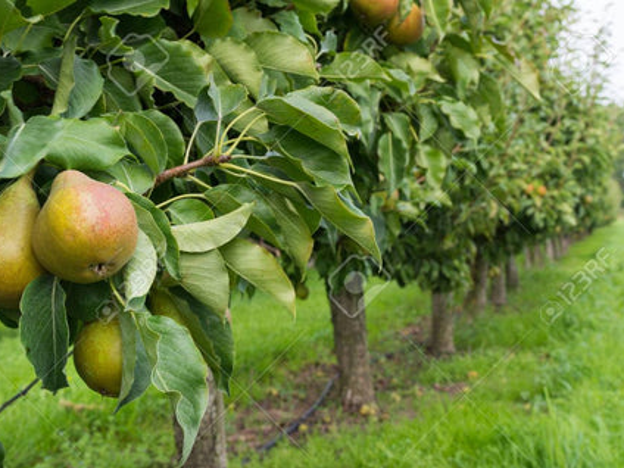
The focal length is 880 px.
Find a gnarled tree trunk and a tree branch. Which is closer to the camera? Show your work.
Gnarled tree trunk: pixel (205, 467), depth ≈ 169.4 cm
Tree branch: pixel (190, 168), depth ≈ 76.4 cm
Comparison: 76.4 < 169.4
Closer to the camera: tree branch
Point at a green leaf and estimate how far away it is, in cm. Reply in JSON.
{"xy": [178, 374], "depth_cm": 68.0}
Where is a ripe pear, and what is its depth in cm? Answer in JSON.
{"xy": [0, 247], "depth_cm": 68.7}
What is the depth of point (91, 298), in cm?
72.4
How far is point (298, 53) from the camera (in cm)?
87.2
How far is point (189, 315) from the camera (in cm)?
75.5
